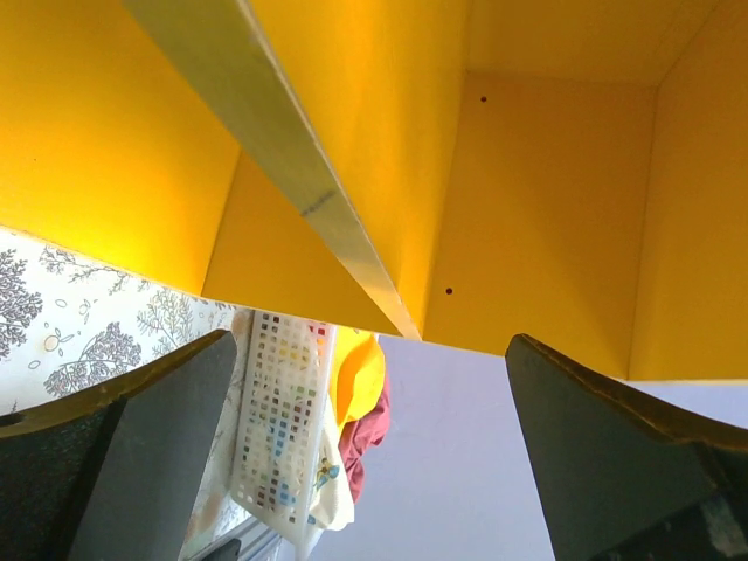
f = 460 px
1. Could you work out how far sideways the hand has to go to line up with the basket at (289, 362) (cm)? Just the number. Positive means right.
-8.5
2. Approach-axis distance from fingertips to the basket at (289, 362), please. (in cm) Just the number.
15.7
